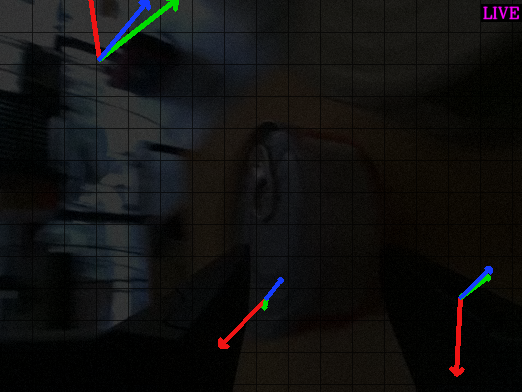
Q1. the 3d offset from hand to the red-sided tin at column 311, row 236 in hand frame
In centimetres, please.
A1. 0.2 to the left, then 0.6 up, then 0.2 forward

